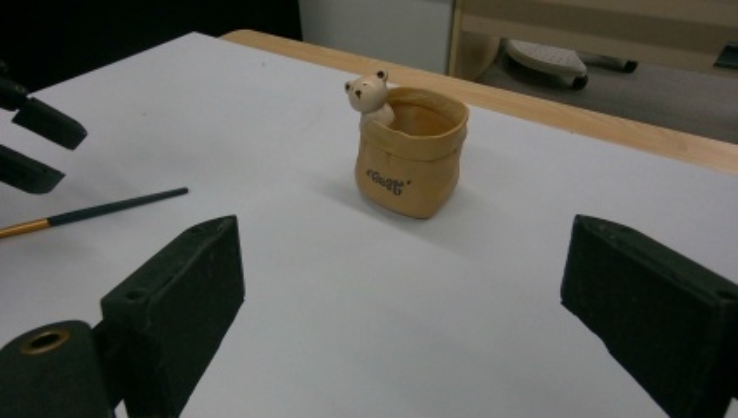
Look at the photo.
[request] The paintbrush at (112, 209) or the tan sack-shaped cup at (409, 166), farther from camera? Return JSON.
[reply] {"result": "paintbrush"}
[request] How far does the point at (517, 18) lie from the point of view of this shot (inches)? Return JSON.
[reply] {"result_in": 51.9}
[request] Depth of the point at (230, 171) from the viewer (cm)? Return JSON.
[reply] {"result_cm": 35.2}
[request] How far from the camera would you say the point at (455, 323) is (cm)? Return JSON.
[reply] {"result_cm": 23.2}
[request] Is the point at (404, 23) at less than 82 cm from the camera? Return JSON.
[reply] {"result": false}
